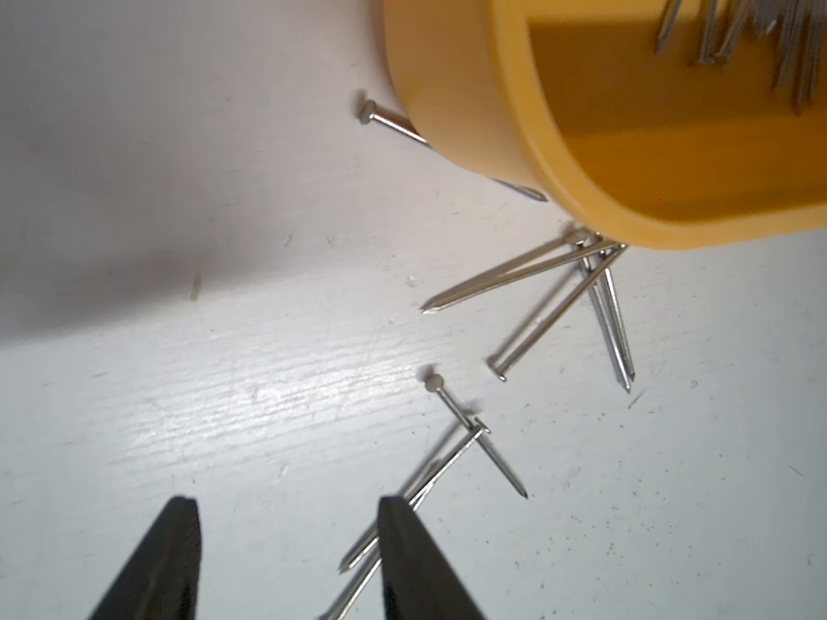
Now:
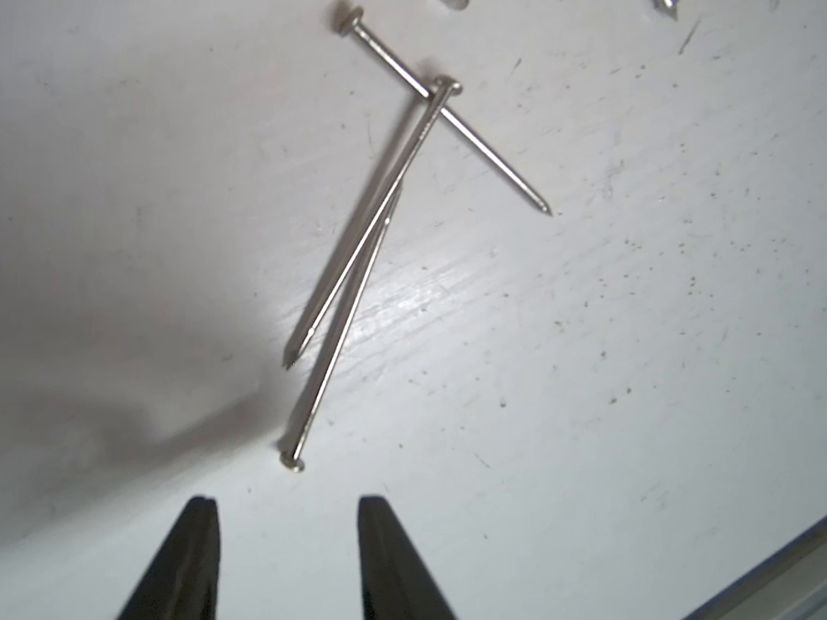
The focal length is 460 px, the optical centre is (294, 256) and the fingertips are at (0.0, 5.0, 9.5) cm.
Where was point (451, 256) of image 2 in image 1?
[459, 514]
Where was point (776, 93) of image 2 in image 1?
[687, 436]
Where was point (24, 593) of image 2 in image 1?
out of view
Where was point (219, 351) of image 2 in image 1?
[301, 556]
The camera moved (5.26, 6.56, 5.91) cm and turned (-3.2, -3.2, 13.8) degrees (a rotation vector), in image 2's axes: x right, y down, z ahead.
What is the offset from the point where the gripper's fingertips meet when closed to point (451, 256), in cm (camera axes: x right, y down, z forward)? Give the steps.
In image 1: (459, 514)
Lens distortion: small, but non-square pixels can throw off triangulation
Estimated depth ≈ 12.1 cm
Right of the camera = (x - centre x) · depth / focal length = (451 - 294) · 12.1 / 460 = 4.1 cm
Down from the camera = (y - centre y) · depth / focal length = (256 - 256) · 12.1 / 460 = 0.0 cm
Offset = (right, down, depth) - fingertips = (4.1, 0.0, 12.1) - (0.0, 5.0, 9.5) = (4.1, -5.0, 2.6) cm
Between the fingers? no
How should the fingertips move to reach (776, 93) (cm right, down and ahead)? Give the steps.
In image 1: (687, 436)
Lens distortion: small, but non-square pixels can throw off triangulation
Estimated depth ≈ 14.0 cm
Right of the camera ≈ 14.8 cm
Down from the camera ≈ -4.7 cm
Offset = (right, down, depth) - fingertips = (14.8, -4.7, 14.0) - (0.0, 5.0, 9.5) = (14.8, -9.7, 4.5) cm
Between the fingers? no
